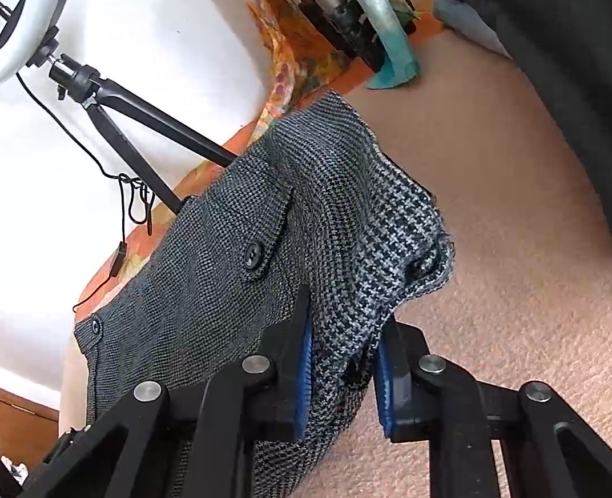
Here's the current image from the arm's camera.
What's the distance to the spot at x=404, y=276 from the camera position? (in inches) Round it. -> 4
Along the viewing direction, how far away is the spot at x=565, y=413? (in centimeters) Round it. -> 6
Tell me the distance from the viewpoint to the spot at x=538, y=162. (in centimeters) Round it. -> 14
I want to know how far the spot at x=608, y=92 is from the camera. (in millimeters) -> 75
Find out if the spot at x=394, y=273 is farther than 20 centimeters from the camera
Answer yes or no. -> No
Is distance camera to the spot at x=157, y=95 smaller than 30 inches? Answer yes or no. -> Yes
